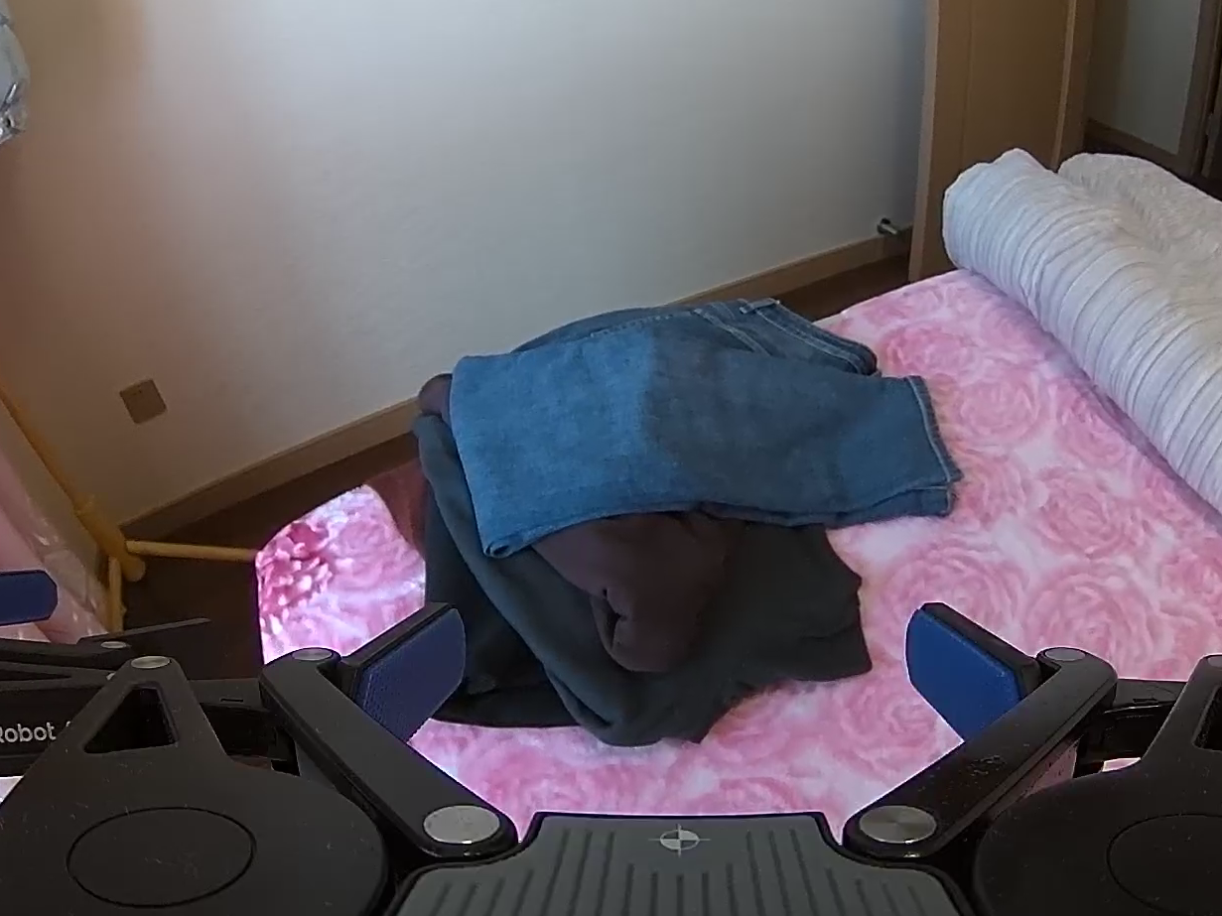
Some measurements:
Let me know the length of the jeans seen at (743, 411). Use inches. Format: JSON
Answer: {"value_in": 16.4}
Which has more distance from the camera: the jeans seen at (743, 411) or the dark grey garment seen at (781, 616)? Format: JSON
Answer: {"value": "jeans"}
what depth is the pink rose-patterned blanket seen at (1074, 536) at
Use inches. Format: JSON
Answer: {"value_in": 20.6}
